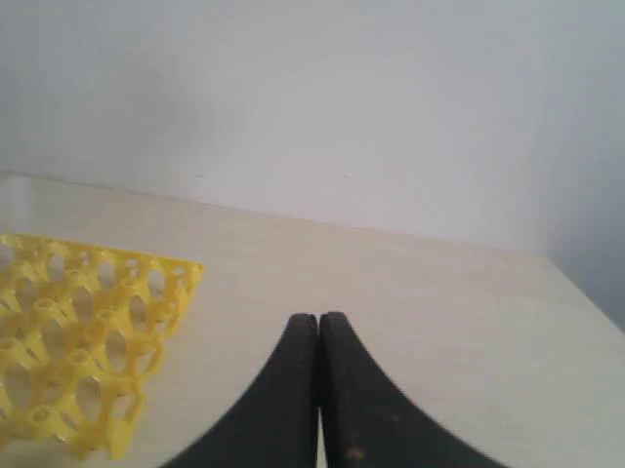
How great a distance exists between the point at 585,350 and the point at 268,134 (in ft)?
1.529

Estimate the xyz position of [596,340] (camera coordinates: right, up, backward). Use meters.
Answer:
(0.320, -0.140, -0.545)

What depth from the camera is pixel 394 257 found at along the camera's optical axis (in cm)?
65.0

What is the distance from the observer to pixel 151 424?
0.341 meters

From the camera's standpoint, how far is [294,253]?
2.004ft

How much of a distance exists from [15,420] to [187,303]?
161 millimetres

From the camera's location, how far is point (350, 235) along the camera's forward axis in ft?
2.264

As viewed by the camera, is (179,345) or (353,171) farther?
(353,171)

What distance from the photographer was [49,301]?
1.221ft

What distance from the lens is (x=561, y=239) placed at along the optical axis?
0.732 m

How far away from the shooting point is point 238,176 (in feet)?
2.305

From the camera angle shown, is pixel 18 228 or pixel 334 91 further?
pixel 334 91

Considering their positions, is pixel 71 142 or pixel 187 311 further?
pixel 71 142

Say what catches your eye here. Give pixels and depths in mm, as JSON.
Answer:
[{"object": "yellow tray", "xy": [73, 336], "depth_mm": 360}]

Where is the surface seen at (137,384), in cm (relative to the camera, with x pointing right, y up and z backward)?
(-11.9, -11.6, -33.2)

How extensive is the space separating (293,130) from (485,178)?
0.930ft

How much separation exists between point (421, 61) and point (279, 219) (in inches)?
11.29

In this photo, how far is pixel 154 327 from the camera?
41.0 cm
